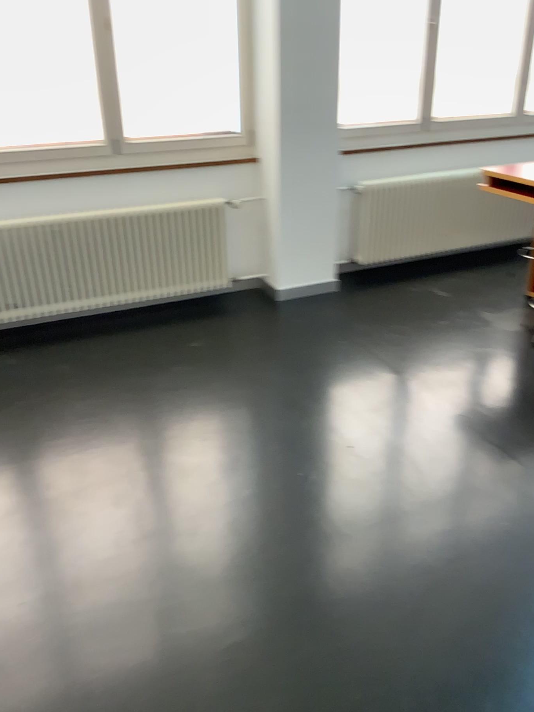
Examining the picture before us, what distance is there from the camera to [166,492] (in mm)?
2441

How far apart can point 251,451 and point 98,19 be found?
2.60m

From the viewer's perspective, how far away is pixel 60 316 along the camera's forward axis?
391cm

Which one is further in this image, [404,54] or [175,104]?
[404,54]

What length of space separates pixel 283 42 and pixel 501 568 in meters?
3.03

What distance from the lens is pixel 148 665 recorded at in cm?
176

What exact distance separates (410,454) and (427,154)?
2849 mm

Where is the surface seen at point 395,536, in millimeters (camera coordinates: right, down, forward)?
(450, 632, 2209)

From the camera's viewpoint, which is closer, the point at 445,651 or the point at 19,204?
the point at 445,651

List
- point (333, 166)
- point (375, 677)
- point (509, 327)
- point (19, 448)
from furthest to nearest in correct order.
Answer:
point (333, 166)
point (509, 327)
point (19, 448)
point (375, 677)

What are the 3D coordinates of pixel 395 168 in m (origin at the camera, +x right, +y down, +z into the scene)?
(0.95, -1.39, 4.60)

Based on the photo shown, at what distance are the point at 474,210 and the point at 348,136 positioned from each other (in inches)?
46.5

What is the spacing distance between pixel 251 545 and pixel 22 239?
7.87 ft

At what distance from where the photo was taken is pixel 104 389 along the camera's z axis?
10.5 ft

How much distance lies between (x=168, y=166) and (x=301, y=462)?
226cm

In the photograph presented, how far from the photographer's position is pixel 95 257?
12.6 ft

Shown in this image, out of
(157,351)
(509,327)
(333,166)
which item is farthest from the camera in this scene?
(333,166)

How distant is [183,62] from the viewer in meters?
3.85

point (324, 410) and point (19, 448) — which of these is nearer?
point (19, 448)

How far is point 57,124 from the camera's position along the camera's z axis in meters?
3.72

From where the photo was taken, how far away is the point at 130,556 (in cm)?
213

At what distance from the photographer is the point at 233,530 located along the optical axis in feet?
7.37

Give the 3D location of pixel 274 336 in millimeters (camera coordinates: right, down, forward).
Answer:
(47, -117, 3750)
